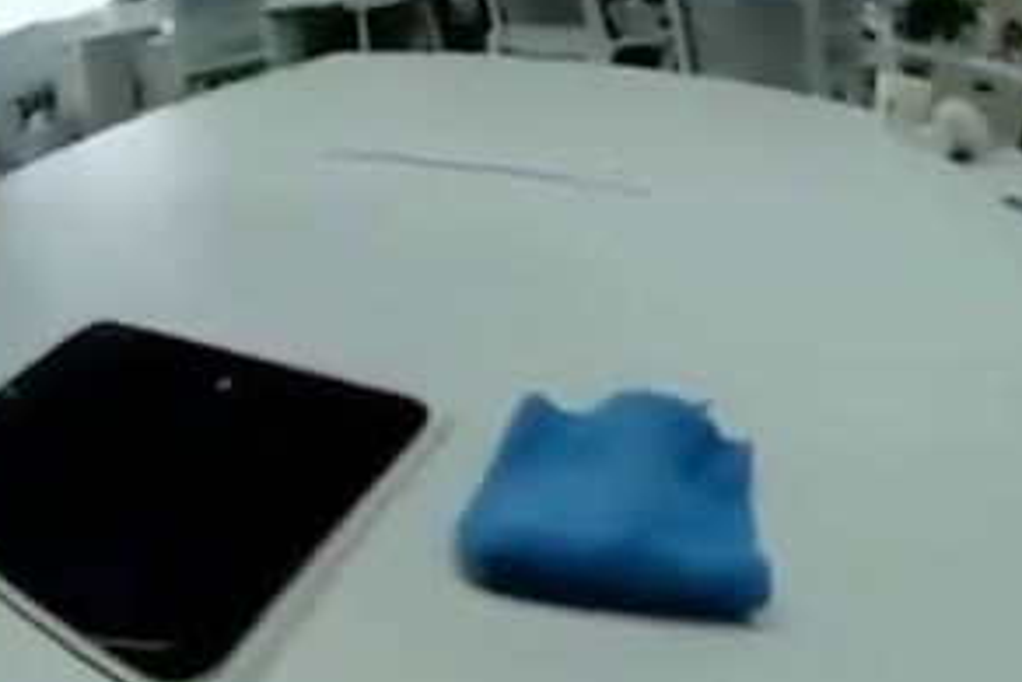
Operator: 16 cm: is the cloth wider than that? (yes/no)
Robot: No
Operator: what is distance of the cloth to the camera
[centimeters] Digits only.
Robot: 23.2
